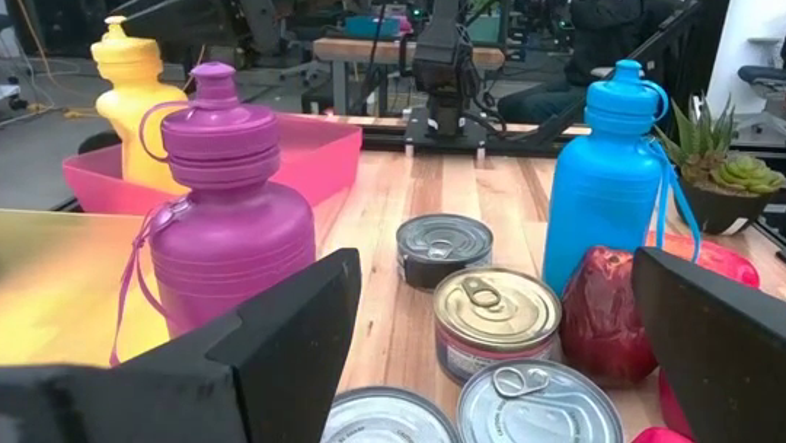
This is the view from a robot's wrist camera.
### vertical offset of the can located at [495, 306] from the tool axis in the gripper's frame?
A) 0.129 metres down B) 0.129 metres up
A

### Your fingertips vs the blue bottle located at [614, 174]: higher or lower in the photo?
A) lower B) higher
A

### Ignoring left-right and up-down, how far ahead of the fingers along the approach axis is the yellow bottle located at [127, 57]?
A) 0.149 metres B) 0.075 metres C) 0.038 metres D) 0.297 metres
D

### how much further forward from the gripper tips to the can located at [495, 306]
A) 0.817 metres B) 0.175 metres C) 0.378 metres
B

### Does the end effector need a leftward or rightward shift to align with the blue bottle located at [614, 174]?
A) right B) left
A

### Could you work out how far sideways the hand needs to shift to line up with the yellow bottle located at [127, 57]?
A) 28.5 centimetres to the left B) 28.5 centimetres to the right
A

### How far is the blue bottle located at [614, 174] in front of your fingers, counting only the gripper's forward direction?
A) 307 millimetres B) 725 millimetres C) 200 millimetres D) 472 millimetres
C

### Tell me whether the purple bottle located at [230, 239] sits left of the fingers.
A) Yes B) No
A

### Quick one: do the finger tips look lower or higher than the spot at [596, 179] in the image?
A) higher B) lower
B

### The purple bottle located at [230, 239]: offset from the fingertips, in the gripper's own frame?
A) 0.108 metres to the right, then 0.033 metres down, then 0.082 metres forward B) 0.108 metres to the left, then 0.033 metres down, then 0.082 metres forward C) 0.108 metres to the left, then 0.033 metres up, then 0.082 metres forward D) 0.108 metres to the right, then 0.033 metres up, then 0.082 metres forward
B

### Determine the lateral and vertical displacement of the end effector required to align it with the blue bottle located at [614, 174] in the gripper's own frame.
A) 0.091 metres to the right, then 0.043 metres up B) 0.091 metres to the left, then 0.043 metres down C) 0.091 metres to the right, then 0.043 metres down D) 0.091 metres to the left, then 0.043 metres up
C

